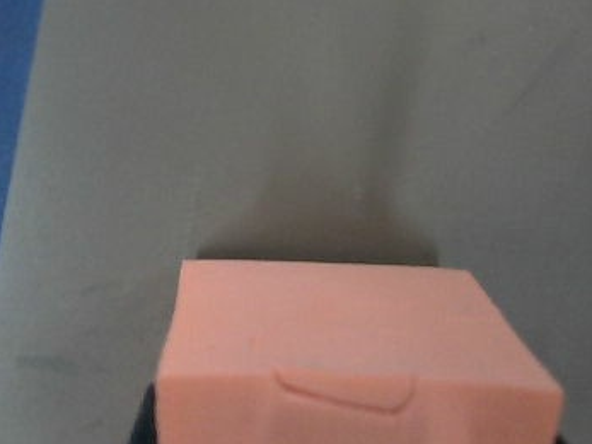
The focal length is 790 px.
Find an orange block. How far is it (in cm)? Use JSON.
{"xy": [343, 402], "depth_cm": 11.9}
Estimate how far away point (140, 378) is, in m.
0.178
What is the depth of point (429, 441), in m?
0.121
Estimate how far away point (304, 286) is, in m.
0.159
